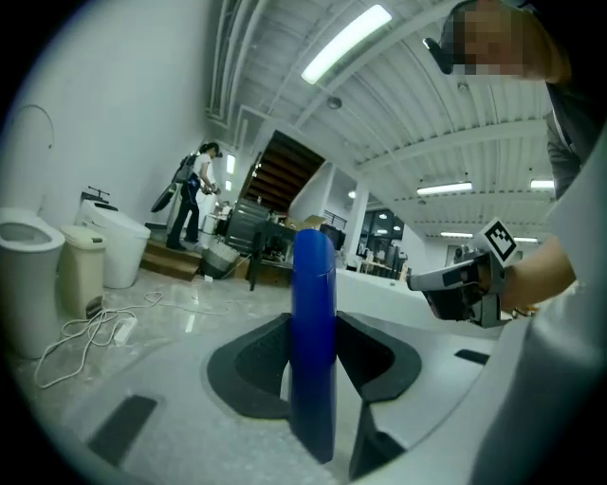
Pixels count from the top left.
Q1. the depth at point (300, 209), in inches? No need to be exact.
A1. 141

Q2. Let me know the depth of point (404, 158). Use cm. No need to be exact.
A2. 207

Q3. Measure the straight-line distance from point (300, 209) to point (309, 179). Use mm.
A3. 800

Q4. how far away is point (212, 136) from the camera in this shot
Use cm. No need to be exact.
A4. 262

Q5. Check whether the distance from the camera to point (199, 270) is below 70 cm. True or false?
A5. False.

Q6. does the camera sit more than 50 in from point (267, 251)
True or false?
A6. True.

